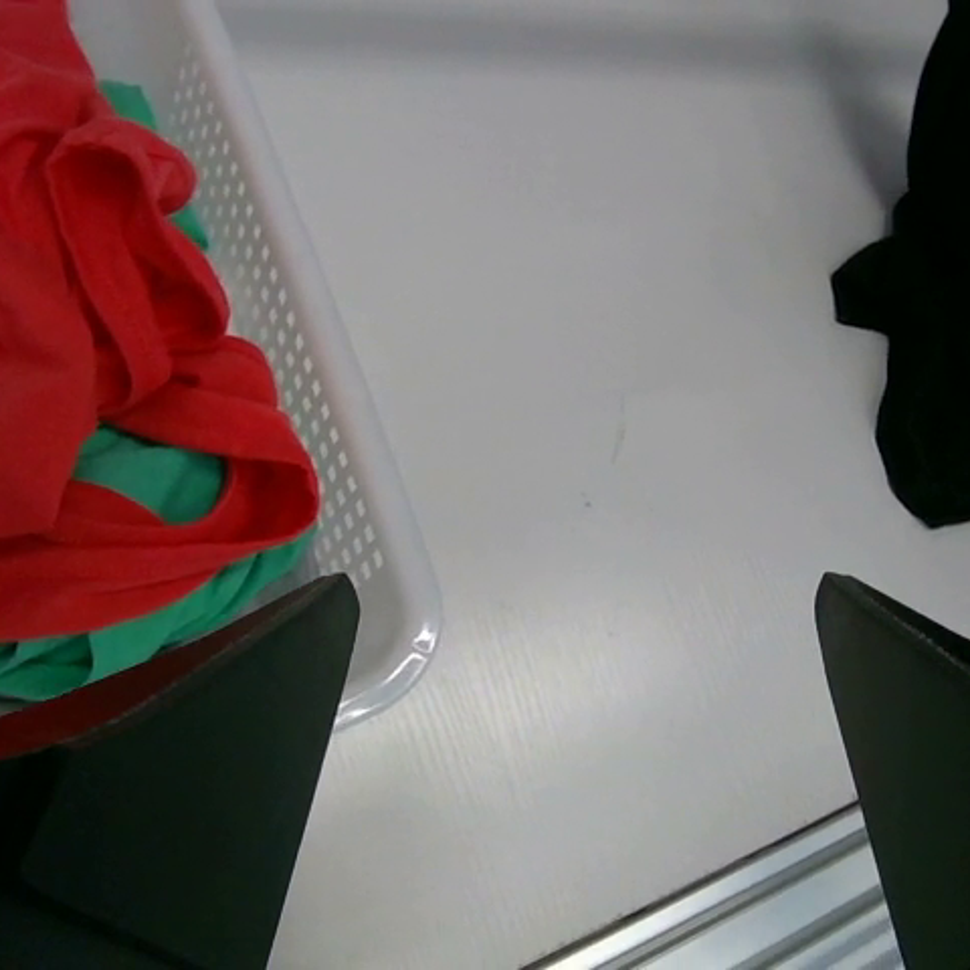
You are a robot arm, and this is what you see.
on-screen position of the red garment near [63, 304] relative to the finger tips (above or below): above
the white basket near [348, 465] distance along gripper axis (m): 0.12
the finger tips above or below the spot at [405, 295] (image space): below
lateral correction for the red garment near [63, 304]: left
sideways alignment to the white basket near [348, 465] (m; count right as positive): -0.09
